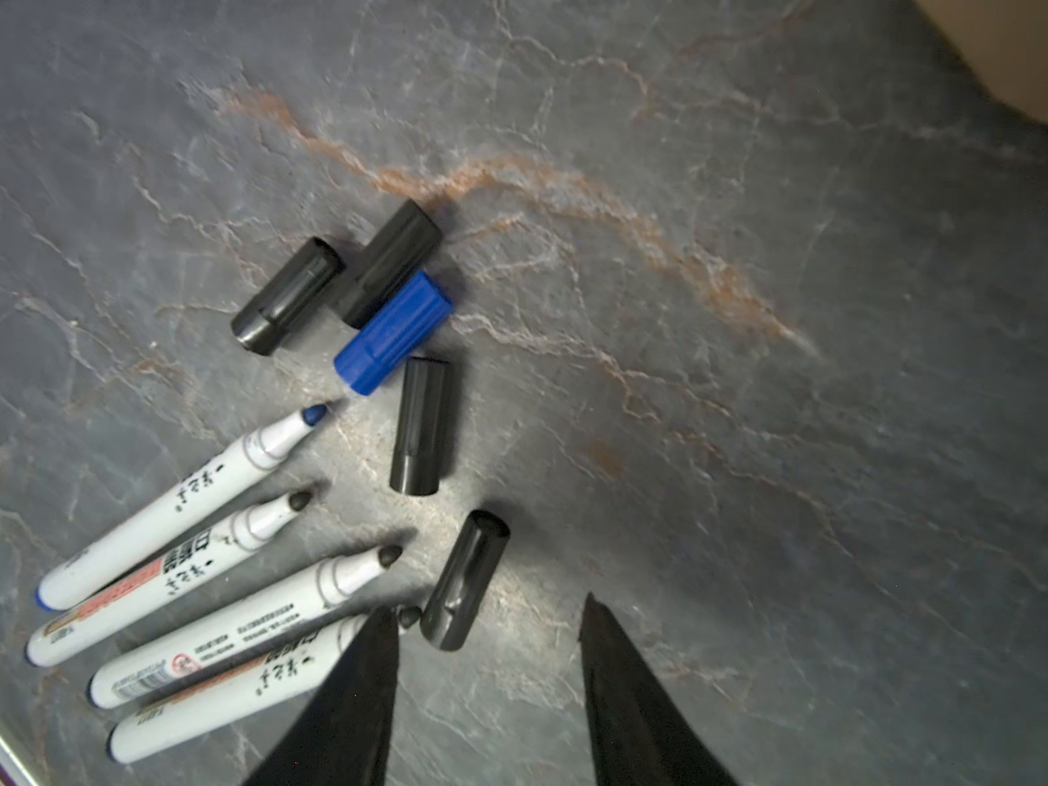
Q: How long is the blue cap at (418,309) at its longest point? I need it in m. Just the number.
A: 0.03
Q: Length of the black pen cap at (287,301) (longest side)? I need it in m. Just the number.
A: 0.04
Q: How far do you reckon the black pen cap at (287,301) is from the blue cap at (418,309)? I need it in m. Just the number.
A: 0.04
